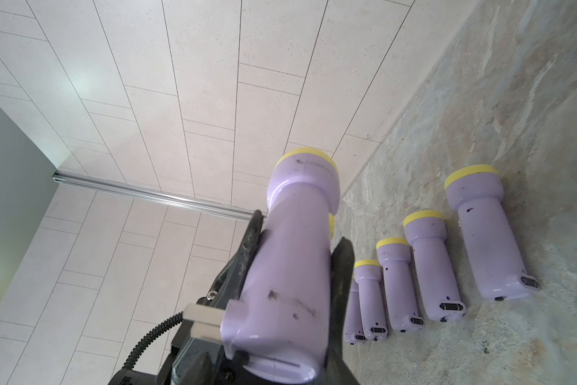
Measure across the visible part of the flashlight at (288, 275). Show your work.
Physical span ≈ 13.3 cm
Opposite edges: (263, 378), (320, 151)
Span in the image = √((320 - 263)² + (378 - 151)²) = 234 px
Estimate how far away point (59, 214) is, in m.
0.821
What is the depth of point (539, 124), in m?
0.241
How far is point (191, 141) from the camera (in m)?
0.651
